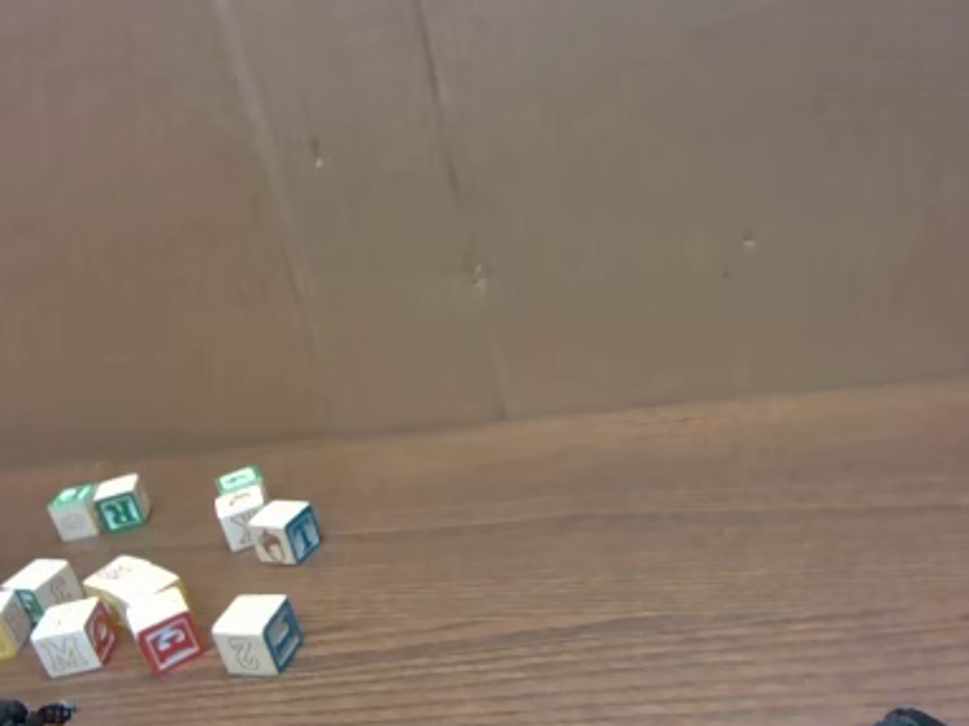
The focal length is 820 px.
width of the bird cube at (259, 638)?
~4.5 centimetres
